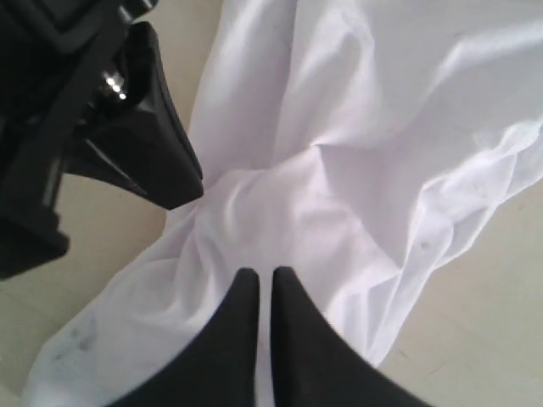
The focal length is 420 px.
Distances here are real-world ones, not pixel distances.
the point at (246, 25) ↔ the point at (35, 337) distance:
23.6cm
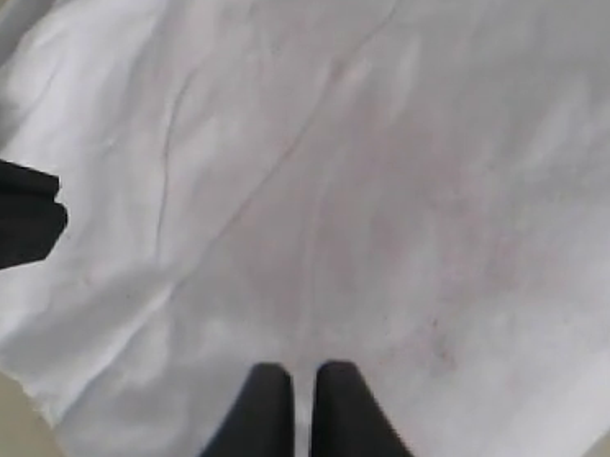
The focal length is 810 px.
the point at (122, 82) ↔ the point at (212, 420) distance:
13.2cm
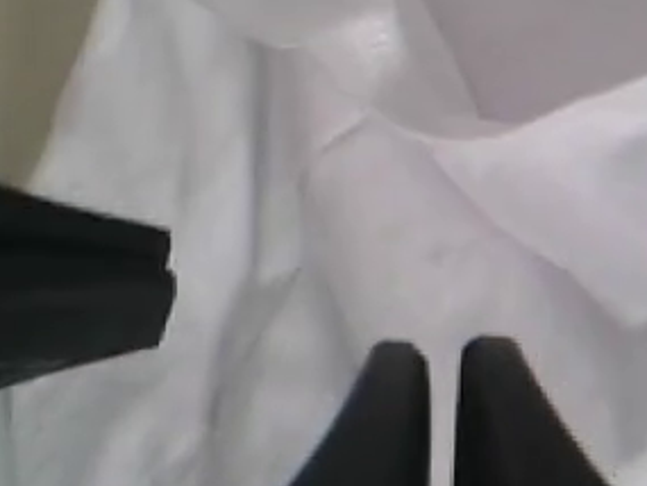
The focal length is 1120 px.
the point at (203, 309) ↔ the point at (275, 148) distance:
4.5cm
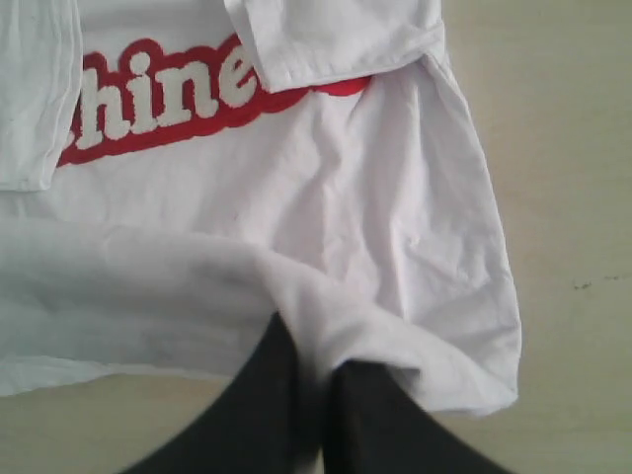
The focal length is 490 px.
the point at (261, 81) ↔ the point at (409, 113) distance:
9.0cm
